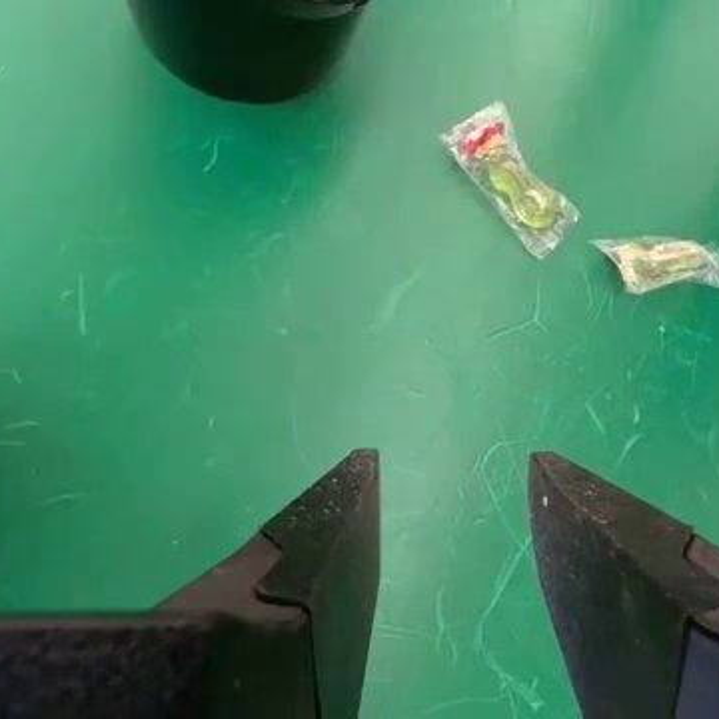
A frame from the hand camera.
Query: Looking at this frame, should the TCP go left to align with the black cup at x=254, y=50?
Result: Yes
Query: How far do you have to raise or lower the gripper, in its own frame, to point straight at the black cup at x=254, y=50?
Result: Up by 8.8 cm
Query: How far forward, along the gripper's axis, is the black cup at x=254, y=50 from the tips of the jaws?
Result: 20.8 cm
